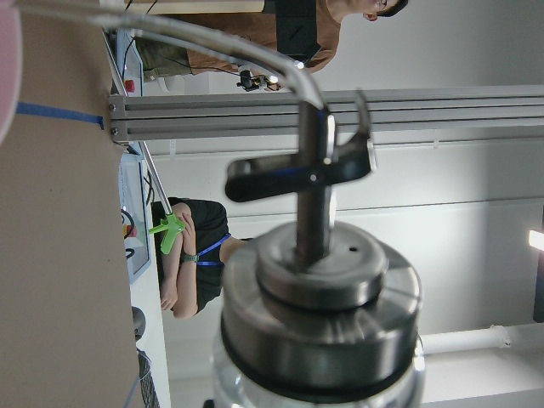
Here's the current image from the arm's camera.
Depth estimate for the cap seen at (322, 314), please. I need it in m. Roughly is fine. Answer: 0.17
Tell me: the spot at (3, 191) or the spot at (65, 81), which is nearer the camera? Answer: spot at (3, 191)
Distance of the spot at (6, 326) from the lens (m)? Roughly is fine. Answer: 0.29
The spot at (233, 350) closer than 0.1 m to the lens? Answer yes or no. Answer: No.
Estimate the camera's range to the spot at (86, 350). I need it in m. Roughly is fine. Answer: 0.43
